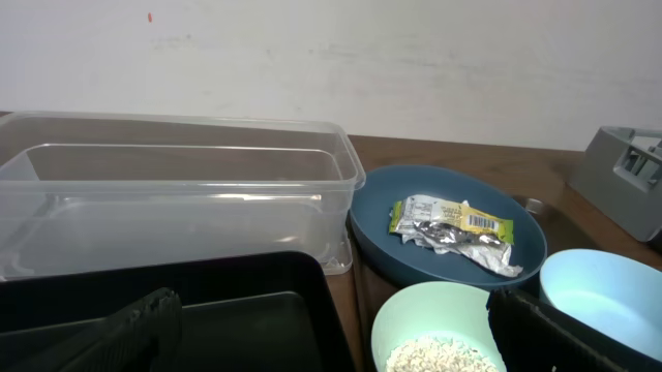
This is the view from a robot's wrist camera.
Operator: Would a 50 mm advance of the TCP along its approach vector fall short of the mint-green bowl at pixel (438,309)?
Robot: yes
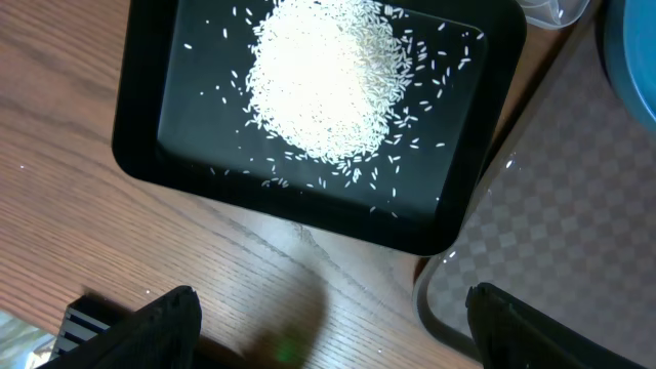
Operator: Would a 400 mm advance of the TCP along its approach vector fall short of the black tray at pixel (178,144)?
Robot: no
